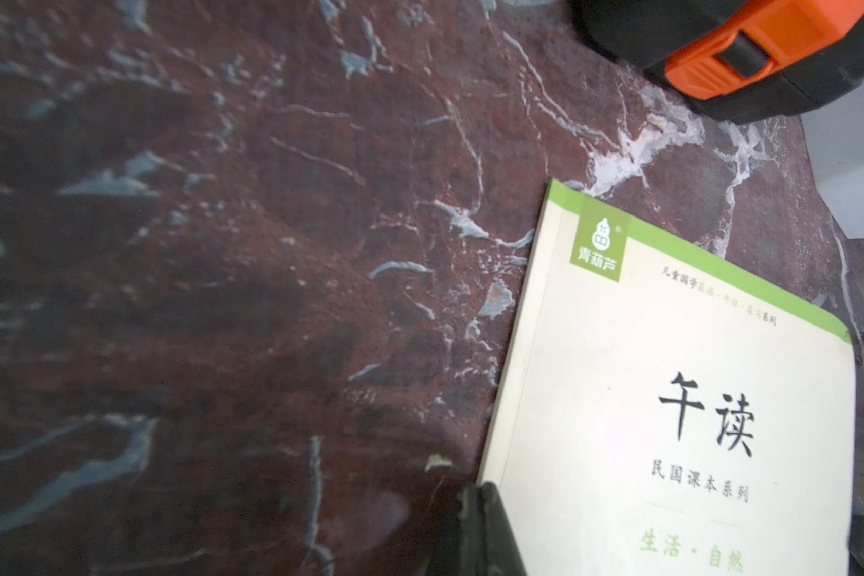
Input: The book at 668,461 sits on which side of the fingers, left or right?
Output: right
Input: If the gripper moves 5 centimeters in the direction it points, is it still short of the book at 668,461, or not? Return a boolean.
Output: false
